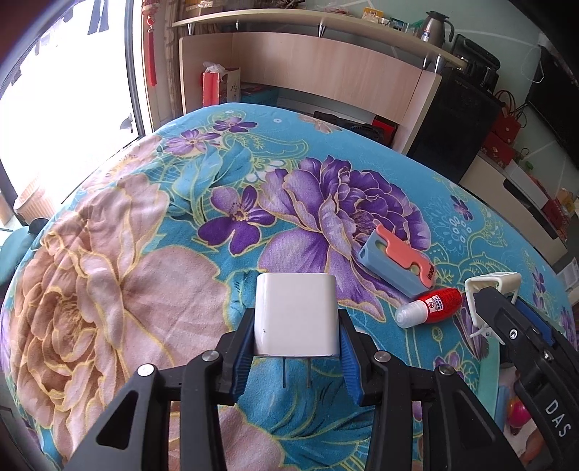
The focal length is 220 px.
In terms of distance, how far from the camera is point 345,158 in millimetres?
277

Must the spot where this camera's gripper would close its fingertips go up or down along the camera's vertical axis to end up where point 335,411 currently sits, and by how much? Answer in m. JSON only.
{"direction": "down", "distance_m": 0.065}

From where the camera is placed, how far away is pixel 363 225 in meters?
0.214

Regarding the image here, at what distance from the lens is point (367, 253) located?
175mm

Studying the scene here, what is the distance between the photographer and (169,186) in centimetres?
19.2

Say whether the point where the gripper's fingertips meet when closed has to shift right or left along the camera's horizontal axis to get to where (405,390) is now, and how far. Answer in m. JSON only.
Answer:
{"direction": "right", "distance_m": 0.036}

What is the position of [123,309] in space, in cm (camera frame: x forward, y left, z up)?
(12.5, 12.4, -4.0)

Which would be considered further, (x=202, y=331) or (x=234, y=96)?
(x=234, y=96)

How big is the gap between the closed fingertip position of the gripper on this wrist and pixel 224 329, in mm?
47

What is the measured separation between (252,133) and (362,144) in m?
0.171

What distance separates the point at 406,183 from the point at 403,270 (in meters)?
0.163

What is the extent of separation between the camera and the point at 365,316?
0.158m

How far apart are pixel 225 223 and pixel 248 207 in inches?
1.10

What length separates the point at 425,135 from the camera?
0.905m

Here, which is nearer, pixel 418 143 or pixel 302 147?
pixel 302 147

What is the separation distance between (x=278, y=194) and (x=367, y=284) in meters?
0.120

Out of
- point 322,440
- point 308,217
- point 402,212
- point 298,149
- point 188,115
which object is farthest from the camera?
point 188,115

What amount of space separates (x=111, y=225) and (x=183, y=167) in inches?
4.09

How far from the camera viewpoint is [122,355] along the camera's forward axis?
0.109 metres

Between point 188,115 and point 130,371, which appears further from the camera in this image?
point 188,115

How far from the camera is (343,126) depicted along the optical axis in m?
0.993

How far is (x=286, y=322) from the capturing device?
3.95 inches

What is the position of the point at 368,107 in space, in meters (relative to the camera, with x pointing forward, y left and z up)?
(1.066, -0.451, 0.887)

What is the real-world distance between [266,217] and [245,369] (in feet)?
0.456

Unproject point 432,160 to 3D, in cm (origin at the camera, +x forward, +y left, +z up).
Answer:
(97.5, -77.2, 52.8)

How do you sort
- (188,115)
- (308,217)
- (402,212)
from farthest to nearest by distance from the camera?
(188,115)
(402,212)
(308,217)

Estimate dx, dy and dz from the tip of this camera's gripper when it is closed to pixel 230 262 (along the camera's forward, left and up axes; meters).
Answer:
(0.035, 0.048, 0.029)
